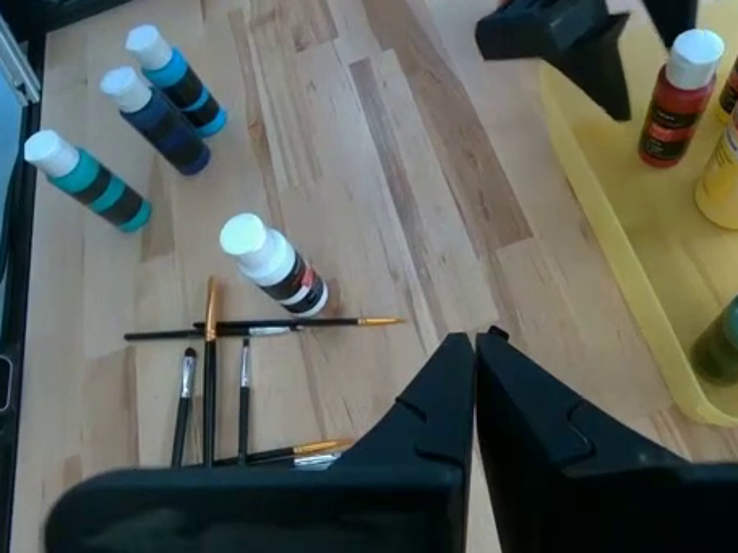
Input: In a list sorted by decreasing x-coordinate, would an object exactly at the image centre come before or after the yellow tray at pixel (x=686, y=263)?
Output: After
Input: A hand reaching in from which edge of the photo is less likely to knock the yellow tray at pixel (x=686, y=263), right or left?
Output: Left
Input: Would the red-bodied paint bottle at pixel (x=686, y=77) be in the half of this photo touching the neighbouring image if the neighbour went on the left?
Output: No
